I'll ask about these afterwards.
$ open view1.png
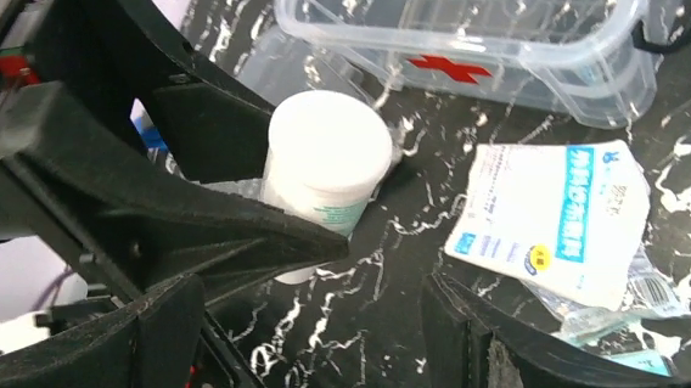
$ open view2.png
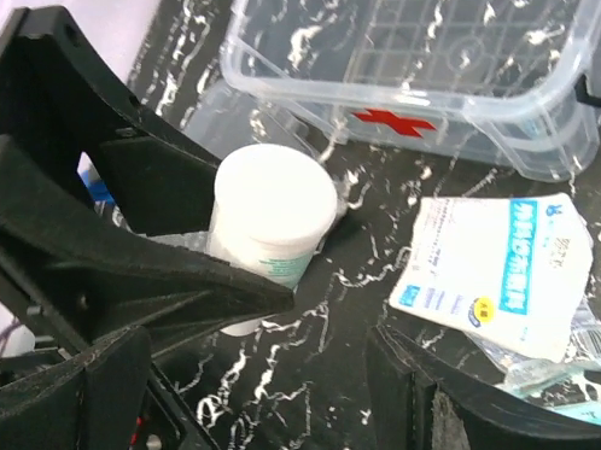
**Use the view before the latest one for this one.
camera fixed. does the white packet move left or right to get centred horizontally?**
Left.

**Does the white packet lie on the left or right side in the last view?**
Right.

